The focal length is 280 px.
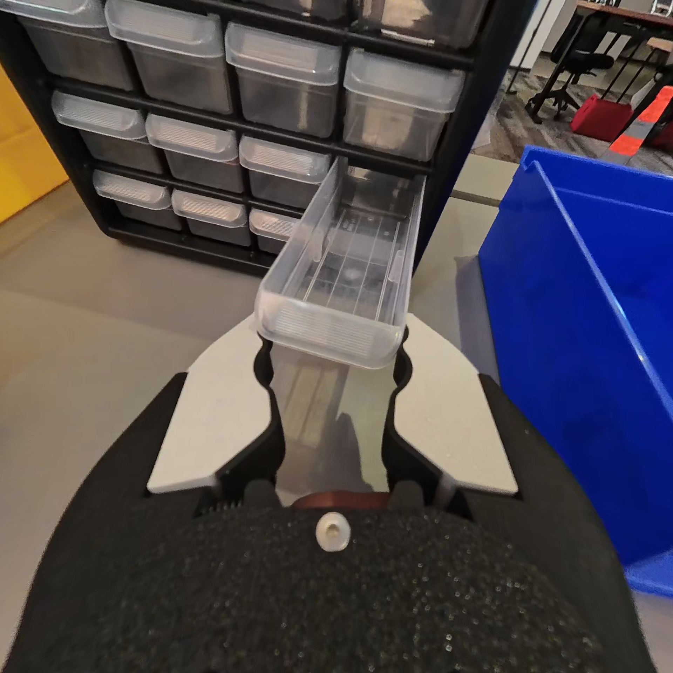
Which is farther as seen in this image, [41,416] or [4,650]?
[41,416]

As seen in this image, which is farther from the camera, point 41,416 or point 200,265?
point 200,265

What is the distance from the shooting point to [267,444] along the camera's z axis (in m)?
0.069

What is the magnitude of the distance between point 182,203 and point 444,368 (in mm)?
220

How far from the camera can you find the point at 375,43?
0.424 ft

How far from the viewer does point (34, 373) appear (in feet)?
0.579

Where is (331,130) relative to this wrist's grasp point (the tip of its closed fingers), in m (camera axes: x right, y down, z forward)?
(-0.002, -0.109, 0.020)

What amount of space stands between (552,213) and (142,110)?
26.7 cm

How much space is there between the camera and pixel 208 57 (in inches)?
5.48

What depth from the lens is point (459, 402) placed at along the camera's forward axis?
80 mm

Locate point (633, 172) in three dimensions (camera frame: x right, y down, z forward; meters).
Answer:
(0.251, -0.138, 0.238)

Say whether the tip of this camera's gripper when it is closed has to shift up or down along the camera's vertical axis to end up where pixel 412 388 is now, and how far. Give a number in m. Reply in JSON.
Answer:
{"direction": "down", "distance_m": 0.025}

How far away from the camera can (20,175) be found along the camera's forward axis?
0.826 ft

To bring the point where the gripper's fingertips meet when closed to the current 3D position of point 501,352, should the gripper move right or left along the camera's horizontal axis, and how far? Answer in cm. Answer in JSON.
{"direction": "right", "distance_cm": 13.0}

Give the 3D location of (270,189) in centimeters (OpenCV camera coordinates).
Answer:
(-4.7, -10.3, 19.8)

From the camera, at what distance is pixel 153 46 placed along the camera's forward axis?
0.453 feet

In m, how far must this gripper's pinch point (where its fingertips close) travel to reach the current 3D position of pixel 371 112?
0.112

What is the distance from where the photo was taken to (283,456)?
7.8 centimetres

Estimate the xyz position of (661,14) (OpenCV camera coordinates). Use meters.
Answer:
(2.821, -2.800, 2.453)

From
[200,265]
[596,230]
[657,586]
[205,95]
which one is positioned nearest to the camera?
[657,586]

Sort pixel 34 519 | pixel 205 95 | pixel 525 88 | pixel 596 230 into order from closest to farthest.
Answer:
pixel 34 519 < pixel 205 95 < pixel 596 230 < pixel 525 88

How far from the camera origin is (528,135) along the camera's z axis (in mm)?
2846

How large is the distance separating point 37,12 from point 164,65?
0.055 m

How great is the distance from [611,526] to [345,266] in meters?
0.157

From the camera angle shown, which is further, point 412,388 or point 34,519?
point 34,519

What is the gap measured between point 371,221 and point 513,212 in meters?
0.150
